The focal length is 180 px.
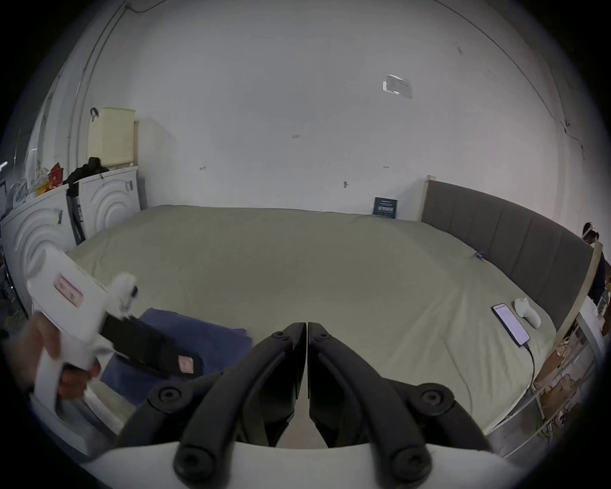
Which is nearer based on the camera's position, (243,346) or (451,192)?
(243,346)

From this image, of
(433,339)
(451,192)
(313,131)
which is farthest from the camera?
(313,131)

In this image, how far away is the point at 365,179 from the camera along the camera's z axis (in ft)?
3.602

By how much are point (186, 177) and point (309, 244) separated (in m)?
1.094

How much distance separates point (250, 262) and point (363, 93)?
1.216m

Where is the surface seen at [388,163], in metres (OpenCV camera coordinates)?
(0.555, -0.546, 1.050)

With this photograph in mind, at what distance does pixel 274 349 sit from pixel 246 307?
288mm

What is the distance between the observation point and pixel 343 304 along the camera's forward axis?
36.1 cm

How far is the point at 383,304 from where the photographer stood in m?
0.362

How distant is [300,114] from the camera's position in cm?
93.0

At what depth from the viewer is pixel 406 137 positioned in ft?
3.178

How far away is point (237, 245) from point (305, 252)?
227 millimetres

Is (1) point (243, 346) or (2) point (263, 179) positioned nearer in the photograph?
(1) point (243, 346)

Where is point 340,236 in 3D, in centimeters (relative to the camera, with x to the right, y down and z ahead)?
(13.8, -3.5, 71.3)

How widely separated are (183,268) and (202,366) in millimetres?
311

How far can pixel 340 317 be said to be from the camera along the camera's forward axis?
0.327 m

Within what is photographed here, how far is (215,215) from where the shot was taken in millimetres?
898

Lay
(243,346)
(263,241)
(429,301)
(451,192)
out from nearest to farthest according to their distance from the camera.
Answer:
(243,346) < (429,301) < (263,241) < (451,192)

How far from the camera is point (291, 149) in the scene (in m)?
1.022

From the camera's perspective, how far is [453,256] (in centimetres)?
56.7

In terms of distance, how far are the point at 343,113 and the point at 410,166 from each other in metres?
0.579

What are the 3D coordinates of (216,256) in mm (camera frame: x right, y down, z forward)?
(-266, 33, 497)

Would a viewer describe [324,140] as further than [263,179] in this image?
No
